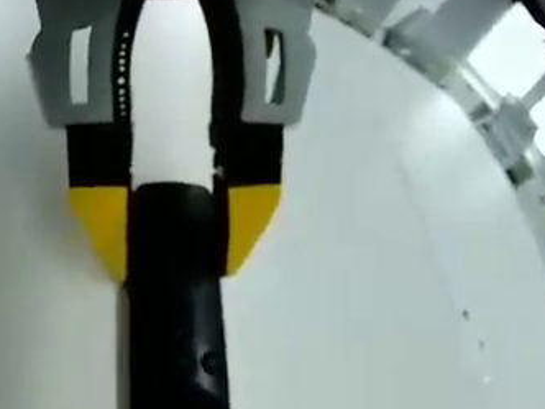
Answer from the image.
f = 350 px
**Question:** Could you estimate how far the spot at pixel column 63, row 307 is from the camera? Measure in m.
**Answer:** 0.121 m

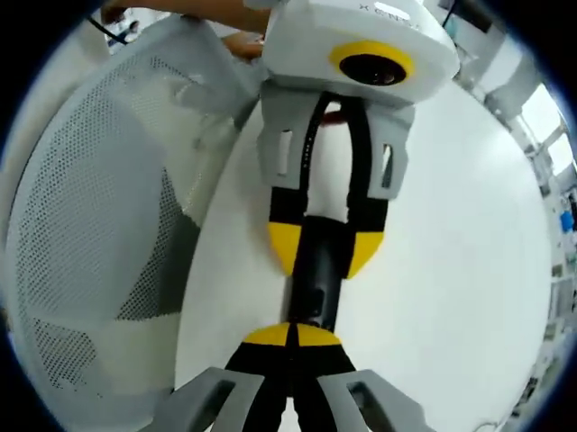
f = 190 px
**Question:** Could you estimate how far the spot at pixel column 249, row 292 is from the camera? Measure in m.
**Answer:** 0.150 m

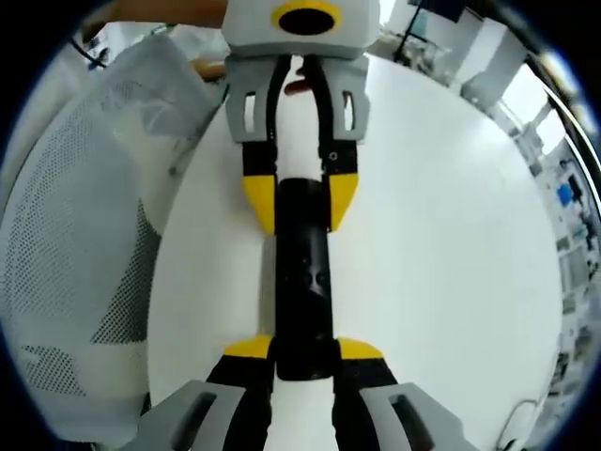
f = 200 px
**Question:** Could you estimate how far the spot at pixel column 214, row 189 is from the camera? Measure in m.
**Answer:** 0.179 m

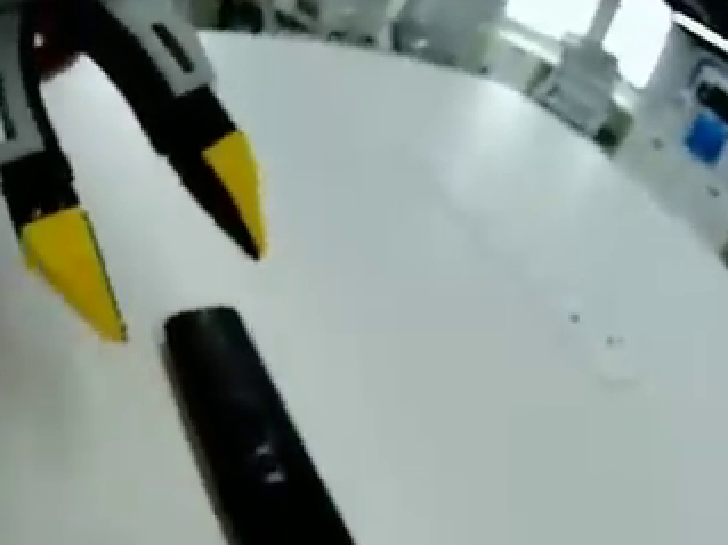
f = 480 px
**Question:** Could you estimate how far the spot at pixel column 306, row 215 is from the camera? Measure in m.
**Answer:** 0.332 m

